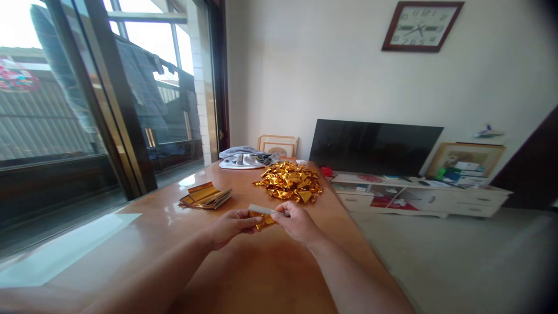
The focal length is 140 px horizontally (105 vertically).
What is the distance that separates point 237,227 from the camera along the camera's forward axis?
1.001ft

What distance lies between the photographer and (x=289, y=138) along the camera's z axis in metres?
1.742

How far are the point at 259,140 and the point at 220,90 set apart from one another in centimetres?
75.0

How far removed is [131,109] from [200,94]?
35.72 inches

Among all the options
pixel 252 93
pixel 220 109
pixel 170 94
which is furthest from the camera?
pixel 170 94

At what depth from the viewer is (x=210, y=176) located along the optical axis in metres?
1.724

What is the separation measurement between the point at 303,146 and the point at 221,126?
96.3cm

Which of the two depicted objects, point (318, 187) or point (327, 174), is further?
point (327, 174)

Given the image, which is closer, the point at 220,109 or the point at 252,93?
the point at 220,109

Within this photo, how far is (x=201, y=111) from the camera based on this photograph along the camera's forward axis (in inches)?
56.42

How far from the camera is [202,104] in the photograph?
1.370m

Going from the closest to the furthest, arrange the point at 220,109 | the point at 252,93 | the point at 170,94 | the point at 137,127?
the point at 137,127 → the point at 220,109 → the point at 252,93 → the point at 170,94

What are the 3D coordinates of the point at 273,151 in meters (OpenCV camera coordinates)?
(-0.082, -0.171, 1.778)

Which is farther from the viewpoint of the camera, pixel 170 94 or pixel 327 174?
pixel 170 94

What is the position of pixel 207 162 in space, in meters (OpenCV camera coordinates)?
(-0.912, 0.031, 1.731)

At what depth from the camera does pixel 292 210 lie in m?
0.342

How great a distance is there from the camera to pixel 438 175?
174.2cm

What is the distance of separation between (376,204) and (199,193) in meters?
1.920

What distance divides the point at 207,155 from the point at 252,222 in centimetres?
160.3

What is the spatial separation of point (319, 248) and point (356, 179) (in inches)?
57.85

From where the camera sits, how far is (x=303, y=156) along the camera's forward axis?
1670 millimetres

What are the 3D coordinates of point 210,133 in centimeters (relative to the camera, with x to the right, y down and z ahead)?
(-76.0, -40.8, 152.3)

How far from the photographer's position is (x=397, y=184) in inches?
58.43
